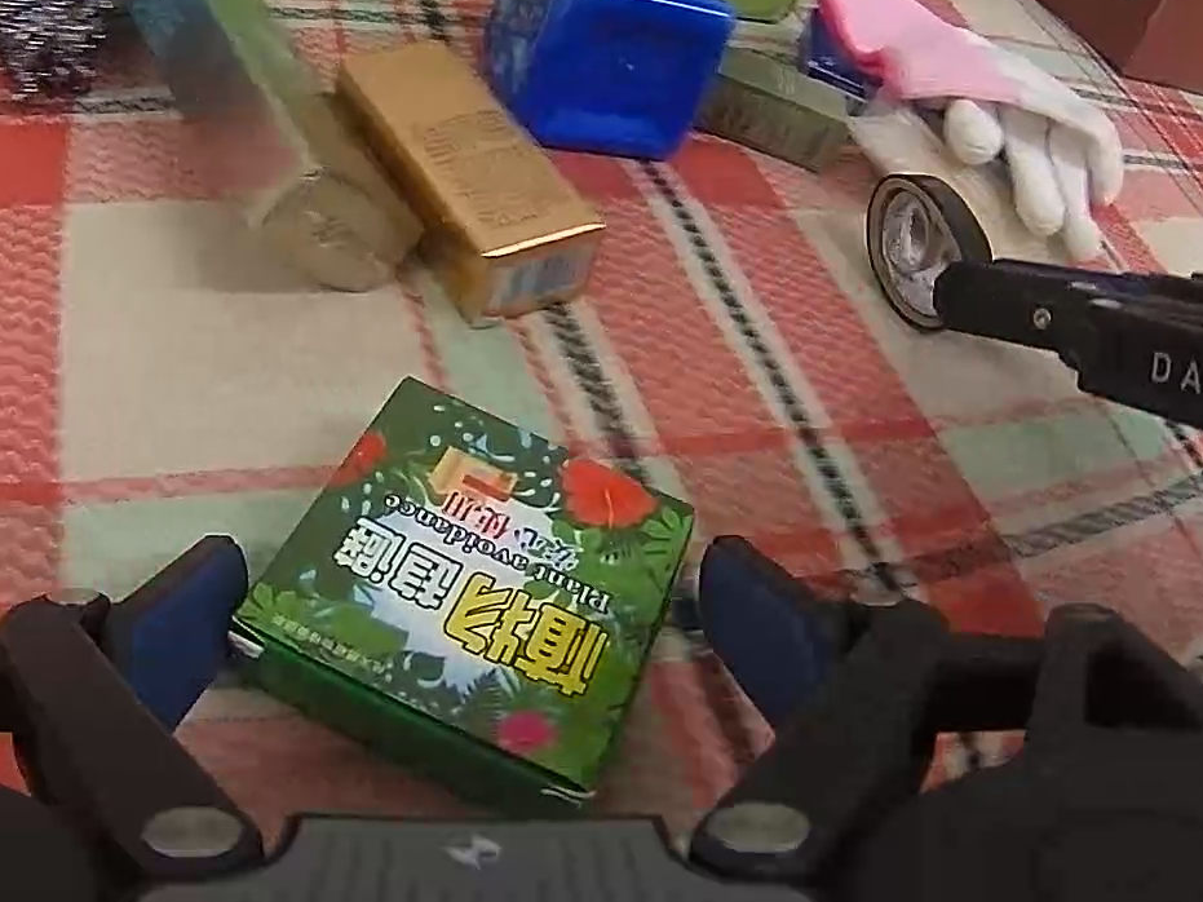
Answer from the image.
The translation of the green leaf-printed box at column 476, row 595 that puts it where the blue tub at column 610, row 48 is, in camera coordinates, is 37 mm to the right, 114 mm up and 111 mm forward.
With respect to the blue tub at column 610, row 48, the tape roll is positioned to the right in the frame.
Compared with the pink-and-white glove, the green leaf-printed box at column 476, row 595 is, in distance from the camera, closer.
